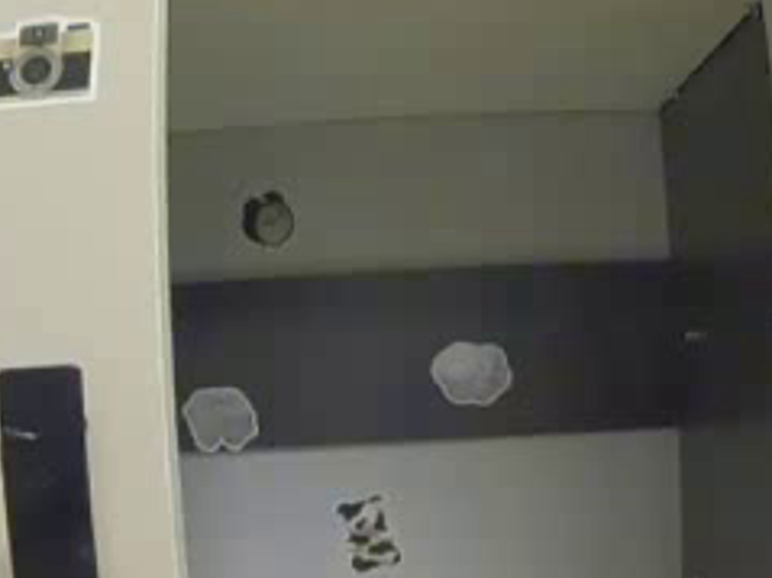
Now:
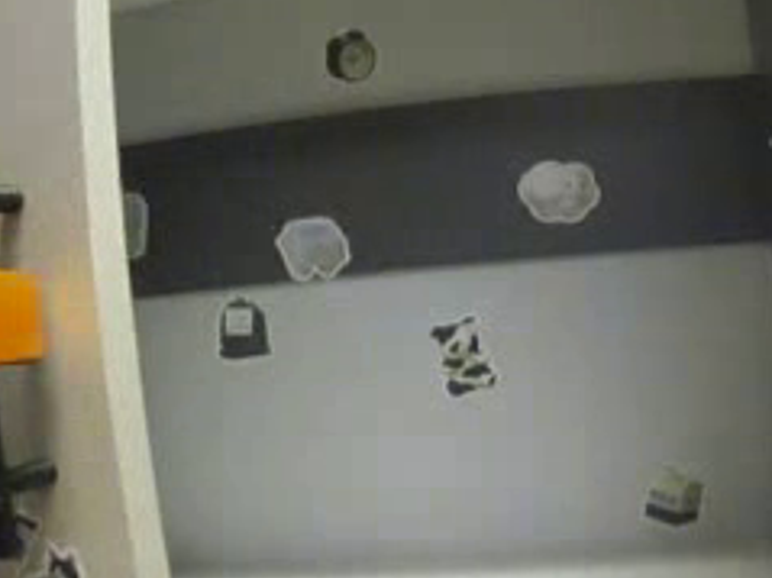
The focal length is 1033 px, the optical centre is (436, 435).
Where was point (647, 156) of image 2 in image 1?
[561, 339]
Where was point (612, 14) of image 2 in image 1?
[535, 189]
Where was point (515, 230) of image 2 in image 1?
[427, 410]
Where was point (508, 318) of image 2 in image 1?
[415, 496]
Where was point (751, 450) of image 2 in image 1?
out of view
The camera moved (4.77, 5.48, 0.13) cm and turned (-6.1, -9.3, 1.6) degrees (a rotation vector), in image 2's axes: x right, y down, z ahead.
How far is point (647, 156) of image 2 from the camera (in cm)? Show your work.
Same point in image 1: (561, 339)
Lens distortion: too large to triangulate
Depth by eye: about 61.7 cm
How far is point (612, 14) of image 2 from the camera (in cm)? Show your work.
Same point in image 1: (535, 189)
Lens distortion: too large to triangulate
Depth by eye: about 60.2 cm
